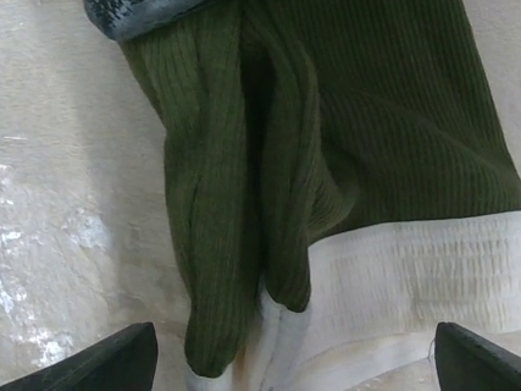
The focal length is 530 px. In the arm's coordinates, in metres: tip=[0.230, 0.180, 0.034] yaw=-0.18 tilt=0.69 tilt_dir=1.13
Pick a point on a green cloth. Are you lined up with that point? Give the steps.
Green cloth: pixel (337, 86)
Spot straight below the gripper: (293, 334)
Error right in the picture ~ 0.019 m
Error up in the picture ~ 0.070 m
Picture right, in the arm's axes = (cos(yaw), sin(yaw)) = (cos(-0.18), sin(-0.18)) = (0.984, -0.179)
Picture up, in the arm's axes = (-sin(yaw), cos(yaw)) = (0.179, 0.984)
Move = error right * picture right + error up * picture up = 0.019 * (0.984, -0.179) + 0.070 * (0.179, 0.984) = (0.031, 0.065) m
Target = tip + move = (0.230, 0.180) + (0.031, 0.065) = (0.261, 0.245) m
Distance to move = sqrt(0.031**2 + 0.065**2) = 0.072 m
Lined up (within 0.02 m)? 0.072 >= 0.02, so no
